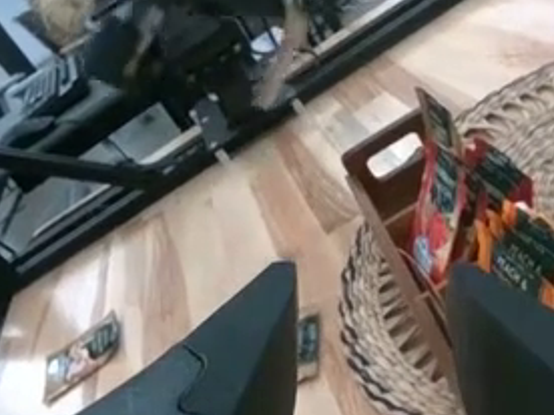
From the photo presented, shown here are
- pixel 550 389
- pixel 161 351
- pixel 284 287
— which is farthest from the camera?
pixel 161 351

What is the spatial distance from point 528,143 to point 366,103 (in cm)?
24.6

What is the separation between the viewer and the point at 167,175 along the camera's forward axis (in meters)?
0.788

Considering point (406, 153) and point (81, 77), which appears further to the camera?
point (81, 77)

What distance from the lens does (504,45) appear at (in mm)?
613

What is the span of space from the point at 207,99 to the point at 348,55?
20.1 centimetres

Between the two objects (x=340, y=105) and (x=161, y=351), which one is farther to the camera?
(x=340, y=105)

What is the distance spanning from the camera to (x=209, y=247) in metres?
0.620

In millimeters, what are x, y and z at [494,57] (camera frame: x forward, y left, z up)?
(602, -207, 143)

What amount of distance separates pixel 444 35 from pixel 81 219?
0.498m

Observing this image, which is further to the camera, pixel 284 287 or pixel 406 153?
pixel 406 153

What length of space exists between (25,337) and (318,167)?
0.350m

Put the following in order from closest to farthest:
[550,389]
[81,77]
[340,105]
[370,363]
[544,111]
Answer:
[550,389]
[370,363]
[544,111]
[340,105]
[81,77]

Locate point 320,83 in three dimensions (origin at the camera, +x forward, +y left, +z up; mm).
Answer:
(779, -53, 151)

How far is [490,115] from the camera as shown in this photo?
519 mm

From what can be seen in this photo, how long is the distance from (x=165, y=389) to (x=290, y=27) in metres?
0.361

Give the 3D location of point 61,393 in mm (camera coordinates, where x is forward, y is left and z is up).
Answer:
(559, 178, -154)

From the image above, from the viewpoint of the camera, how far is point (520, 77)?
548 mm

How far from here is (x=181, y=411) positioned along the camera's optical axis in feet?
0.203

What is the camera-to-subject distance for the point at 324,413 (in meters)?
0.378

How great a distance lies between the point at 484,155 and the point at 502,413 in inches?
11.11

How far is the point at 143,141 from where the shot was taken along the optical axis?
3.604 feet

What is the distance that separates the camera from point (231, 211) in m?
0.656
